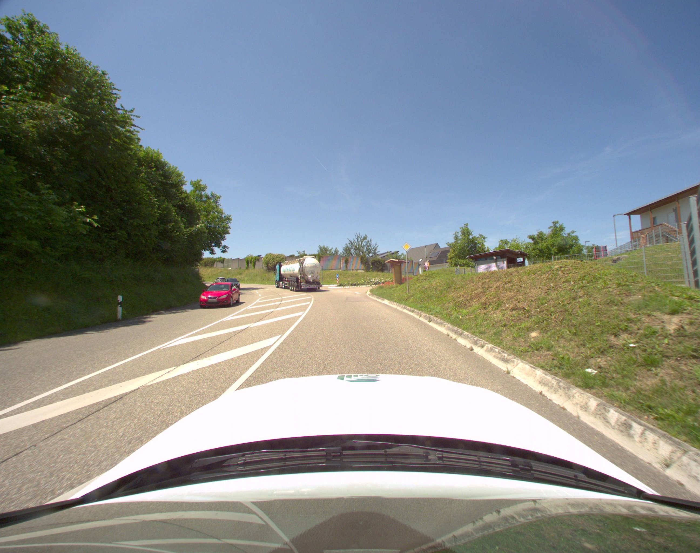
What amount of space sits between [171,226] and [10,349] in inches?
634

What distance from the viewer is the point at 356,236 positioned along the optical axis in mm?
58852

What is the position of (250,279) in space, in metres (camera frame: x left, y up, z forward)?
(26.94, -1.02, 67.71)

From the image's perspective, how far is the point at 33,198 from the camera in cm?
929

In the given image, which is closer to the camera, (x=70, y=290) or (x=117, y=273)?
(x=70, y=290)

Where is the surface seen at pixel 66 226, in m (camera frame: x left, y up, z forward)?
(11.77, 1.93, 10.67)

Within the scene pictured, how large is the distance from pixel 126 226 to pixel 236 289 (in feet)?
23.3

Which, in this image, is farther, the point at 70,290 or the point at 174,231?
the point at 174,231

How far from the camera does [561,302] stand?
5.21 m

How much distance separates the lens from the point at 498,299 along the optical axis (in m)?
7.14

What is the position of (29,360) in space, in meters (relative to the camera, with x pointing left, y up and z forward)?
(6.58, -1.71, 5.30)

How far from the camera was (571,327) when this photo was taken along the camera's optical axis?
4.33 metres

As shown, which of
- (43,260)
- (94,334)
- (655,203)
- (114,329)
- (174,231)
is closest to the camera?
(94,334)

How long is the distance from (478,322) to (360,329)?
3048 millimetres

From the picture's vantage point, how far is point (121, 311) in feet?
36.7

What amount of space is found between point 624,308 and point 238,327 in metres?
9.17

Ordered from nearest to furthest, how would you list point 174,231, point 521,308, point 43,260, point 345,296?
point 521,308
point 43,260
point 345,296
point 174,231

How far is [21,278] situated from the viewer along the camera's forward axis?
9261 mm

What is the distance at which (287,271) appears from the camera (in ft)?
112

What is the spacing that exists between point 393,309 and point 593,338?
7.97 m

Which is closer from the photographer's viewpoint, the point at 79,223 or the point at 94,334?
the point at 94,334

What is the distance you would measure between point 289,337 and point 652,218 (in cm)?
4511

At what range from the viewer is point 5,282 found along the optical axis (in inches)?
344
